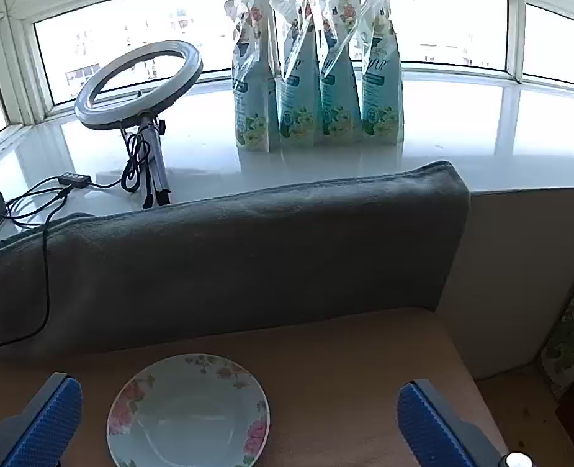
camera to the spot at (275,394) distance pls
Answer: 0.416m
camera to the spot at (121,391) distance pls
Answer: 0.385m
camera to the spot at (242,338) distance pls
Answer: 0.480m
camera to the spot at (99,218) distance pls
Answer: 0.386m
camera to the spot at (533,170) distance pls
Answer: 0.489m
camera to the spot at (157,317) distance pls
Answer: 0.427m
